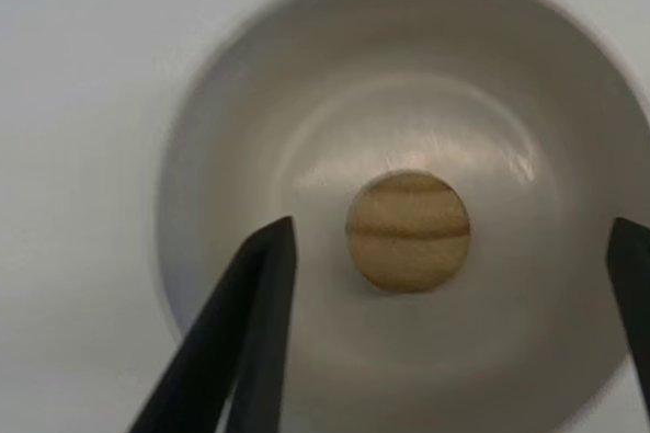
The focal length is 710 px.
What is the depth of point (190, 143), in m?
0.17
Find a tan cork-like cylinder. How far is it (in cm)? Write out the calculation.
Position in the image: (409, 232)
Opposite edges: (345, 231), (470, 231)
Apparent size = 470 − 345 = 125 px
Real size ≈ 3.6 cm
Depth = focal length × real size ÷ apparent size = 710 × 3.6 ÷ 125 = 20.4 cm
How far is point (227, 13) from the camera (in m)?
0.22
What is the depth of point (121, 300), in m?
0.23
